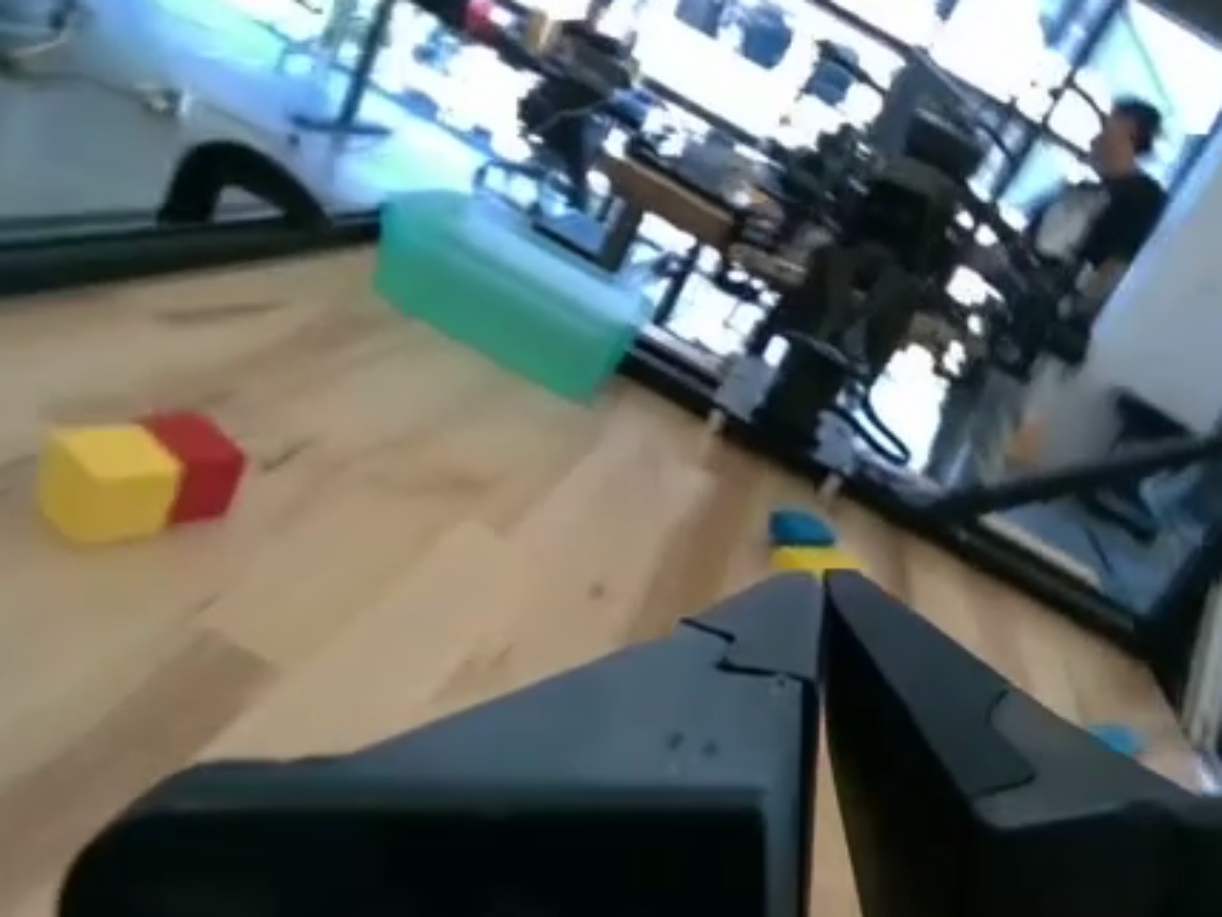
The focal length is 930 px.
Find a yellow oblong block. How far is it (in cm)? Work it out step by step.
Location: (109, 475)
Edges: (109, 427), (109, 541)
Size in pixels = 541 − 427 = 114 px
Actual size ≈ 4.1 cm
Distance = focal length × actual size ÷ size in pixels = 930 × 4.1 ÷ 114 = 33.4 cm
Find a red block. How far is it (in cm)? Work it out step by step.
Location: (192, 438)
Edges: (184, 413), (214, 514)
Size in pixels = √((214 − 184)² + (514 − 413)²) = 105 px
Actual size ≈ 4.1 cm
Distance = focal length × actual size ÷ size in pixels = 930 × 4.1 ÷ 105 = 36.3 cm
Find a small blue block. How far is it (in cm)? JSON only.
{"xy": [795, 527], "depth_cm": 60.4}
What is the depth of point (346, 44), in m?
4.535
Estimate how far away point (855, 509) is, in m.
0.750
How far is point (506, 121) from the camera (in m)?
4.531
